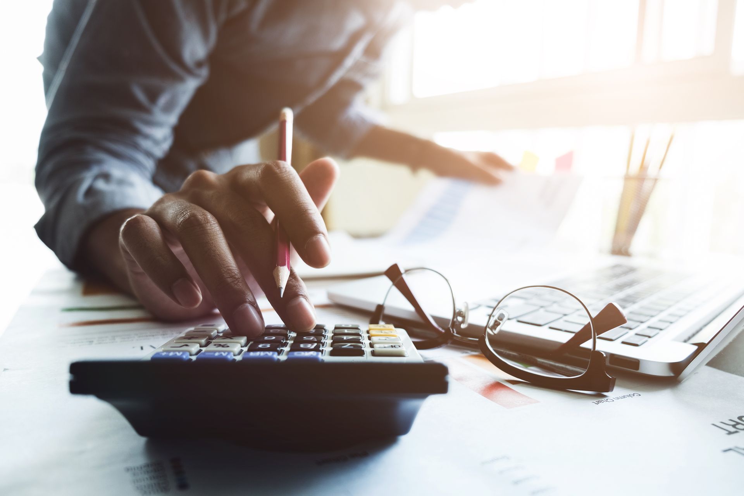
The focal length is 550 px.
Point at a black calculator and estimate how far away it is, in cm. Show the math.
Location: (269, 386)
Endpoints: (70, 389), (445, 383)
Apparent size = sqrt((445 - 70)^2 + (389 - 383)^2) = 375 px
Physical size ≈ 13.7 cm
Depth = focal length * physical size / apparent size = 550 * 13.7 / 375 = 20.1 cm
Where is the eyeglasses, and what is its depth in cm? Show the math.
Location: (508, 329)
Endpoints: (385, 295), (604, 355)
Apparent size = sqrt((604 - 385)^2 + (355 - 295)^2) = 227 px
Physical size ≈ 13.3 cm
Depth = focal length * physical size / apparent size = 550 * 13.3 / 227 = 32.2 cm
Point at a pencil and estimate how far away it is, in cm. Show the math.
Location: (279, 231)
Endpoints: (281, 297), (286, 108)
Apparent size = sqrt((286 - 281)^2 + (297 - 108)^2) = 189 px
Physical size ≈ 10.5 cm
Depth = focal length * physical size / apparent size = 550 * 10.5 / 189 = 30.6 cm
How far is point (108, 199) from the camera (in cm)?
45.5
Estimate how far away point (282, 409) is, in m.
0.198
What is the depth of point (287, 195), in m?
0.308
